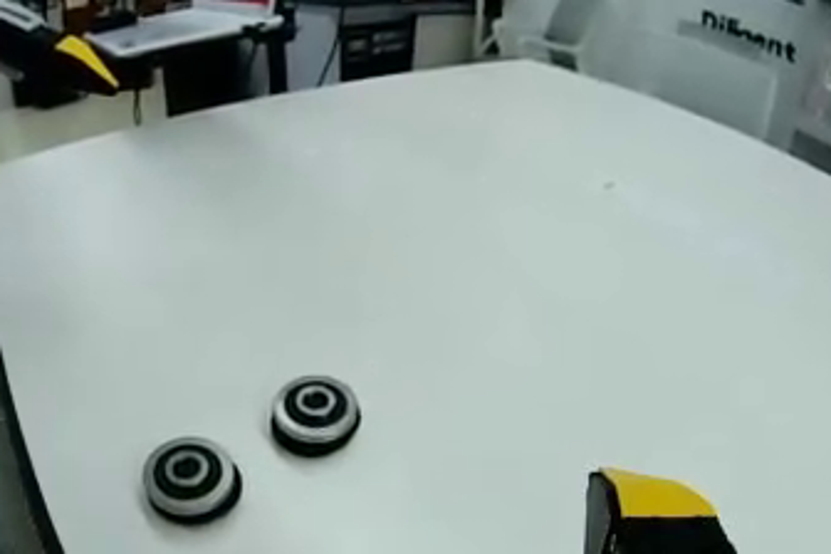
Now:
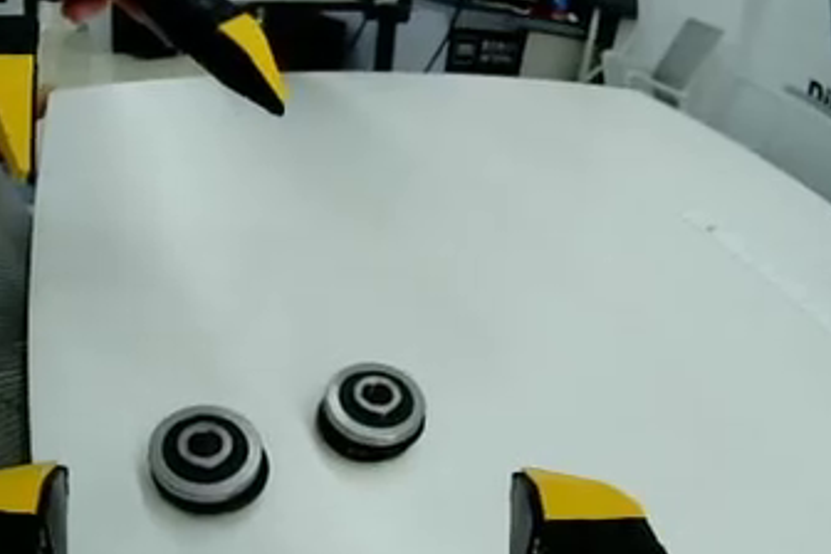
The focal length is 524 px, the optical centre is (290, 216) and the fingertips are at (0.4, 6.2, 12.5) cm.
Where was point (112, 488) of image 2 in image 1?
[117, 514]
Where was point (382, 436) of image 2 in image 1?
[326, 434]
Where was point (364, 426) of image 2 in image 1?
[310, 428]
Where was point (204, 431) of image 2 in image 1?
[184, 458]
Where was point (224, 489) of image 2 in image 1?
[208, 502]
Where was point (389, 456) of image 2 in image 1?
[335, 449]
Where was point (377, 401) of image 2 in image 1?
[316, 406]
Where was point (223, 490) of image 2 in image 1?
[208, 503]
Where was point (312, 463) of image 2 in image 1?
[274, 466]
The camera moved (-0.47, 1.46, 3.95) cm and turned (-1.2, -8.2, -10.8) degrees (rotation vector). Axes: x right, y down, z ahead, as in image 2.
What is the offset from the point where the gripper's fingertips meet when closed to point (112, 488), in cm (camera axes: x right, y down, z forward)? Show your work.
Match in image 1: (117, 514)
Lens distortion: too large to triangulate
Depth by eye ≈ 17.1 cm
Right of the camera ≈ -6.7 cm
Down from the camera ≈ 10.3 cm
Offset = (right, down, depth) - fingertips = (-6.7, 10.3, 17.1) - (0.4, 6.2, 12.5) = (-7.1, 4.1, 4.6) cm
Would closing now pinch that exact spot? no
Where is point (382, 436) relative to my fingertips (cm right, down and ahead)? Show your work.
Match in image 1: (326, 434)
Lens distortion: too large to triangulate
Depth by eye ≈ 18.7 cm
Right of the camera ≈ 3.5 cm
Down from the camera ≈ 8.5 cm
Offset = (right, down, depth) - fingertips = (3.5, 8.5, 18.7) - (0.4, 6.2, 12.5) = (3.1, 2.3, 6.2) cm
Would closing now pinch that exact spot? no
